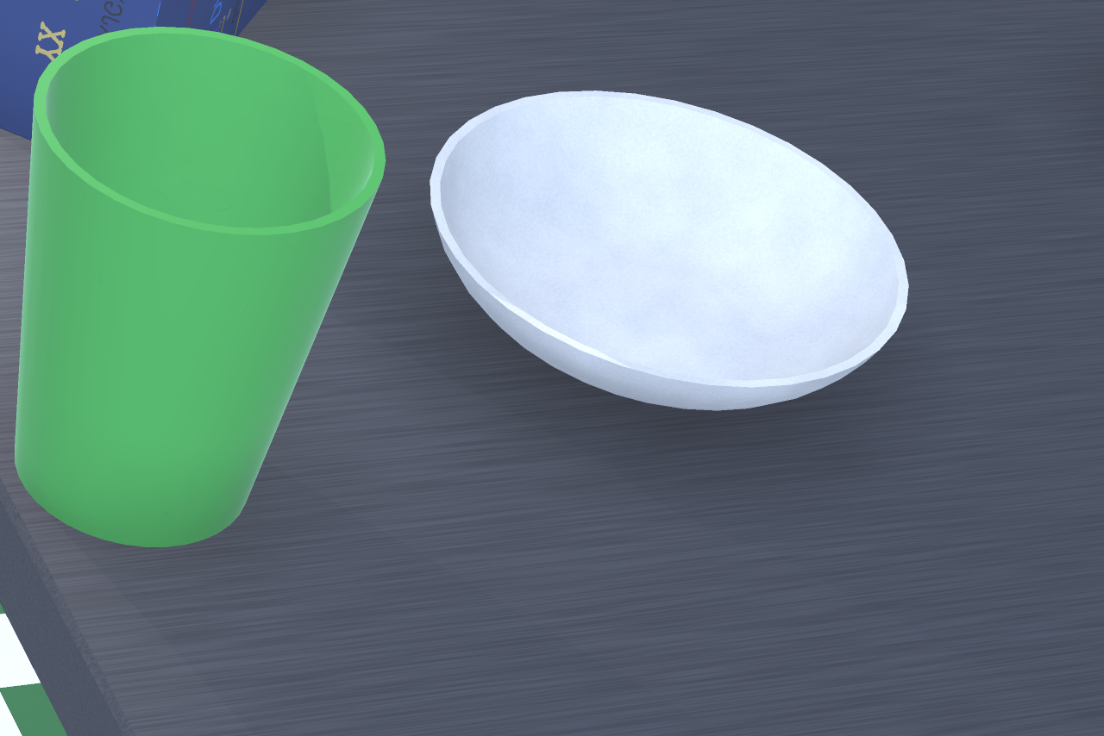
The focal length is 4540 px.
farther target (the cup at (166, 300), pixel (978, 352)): pixel (978, 352)
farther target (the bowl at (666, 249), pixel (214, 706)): bowl at (666, 249)
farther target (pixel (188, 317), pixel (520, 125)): pixel (520, 125)
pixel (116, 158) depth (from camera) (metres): 1.2
